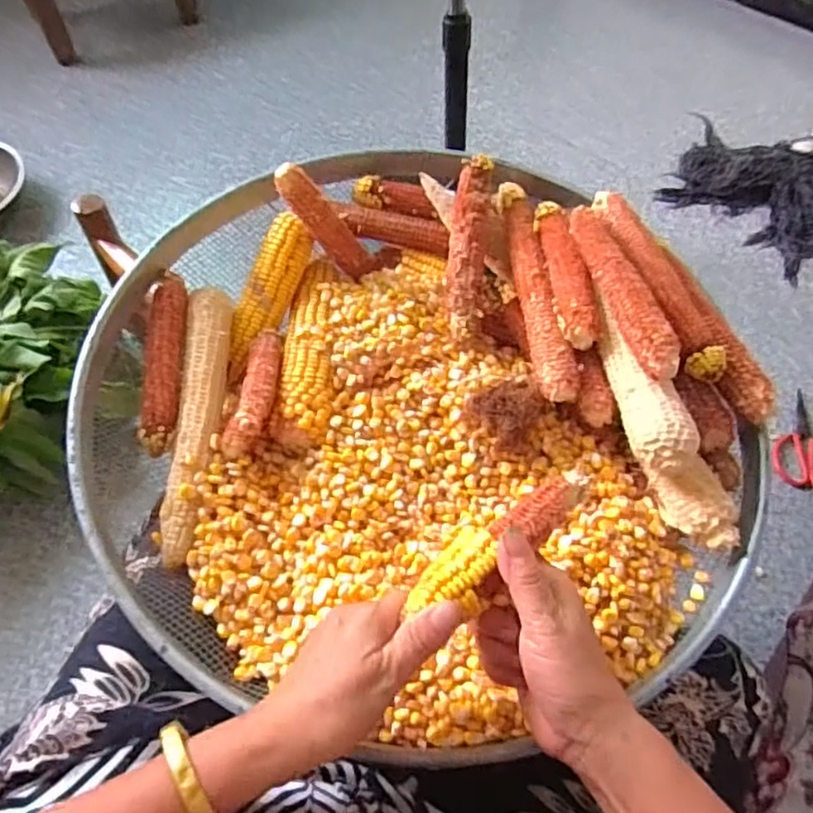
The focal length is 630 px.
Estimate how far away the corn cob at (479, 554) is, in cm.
37.0
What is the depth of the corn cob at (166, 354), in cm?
50.2
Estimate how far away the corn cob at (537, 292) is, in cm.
53.7
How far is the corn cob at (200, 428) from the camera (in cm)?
49.6
